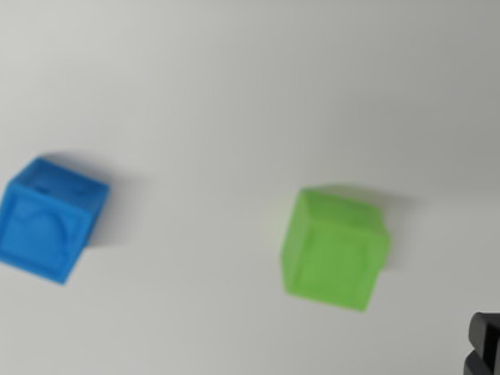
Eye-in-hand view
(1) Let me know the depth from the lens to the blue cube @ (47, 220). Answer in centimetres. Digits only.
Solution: 37.9
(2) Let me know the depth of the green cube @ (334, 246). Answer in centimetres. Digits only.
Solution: 38.5
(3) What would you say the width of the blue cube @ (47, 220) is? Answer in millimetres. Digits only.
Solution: 58
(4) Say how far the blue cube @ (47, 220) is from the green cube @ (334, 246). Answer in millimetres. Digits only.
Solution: 180
